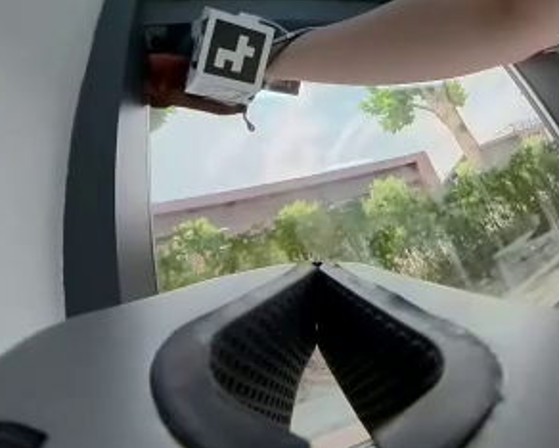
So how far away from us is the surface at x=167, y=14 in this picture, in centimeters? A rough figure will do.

It's 34 centimeters away.

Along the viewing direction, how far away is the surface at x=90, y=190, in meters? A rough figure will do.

The surface at x=90, y=190 sits about 0.23 meters away.

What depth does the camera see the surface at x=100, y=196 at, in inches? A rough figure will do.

It's 9 inches away.

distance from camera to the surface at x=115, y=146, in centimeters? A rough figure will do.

Estimated at 24 centimeters.

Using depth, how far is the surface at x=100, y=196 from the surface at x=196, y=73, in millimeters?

approx 133 millimeters

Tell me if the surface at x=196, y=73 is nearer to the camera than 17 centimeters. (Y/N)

N

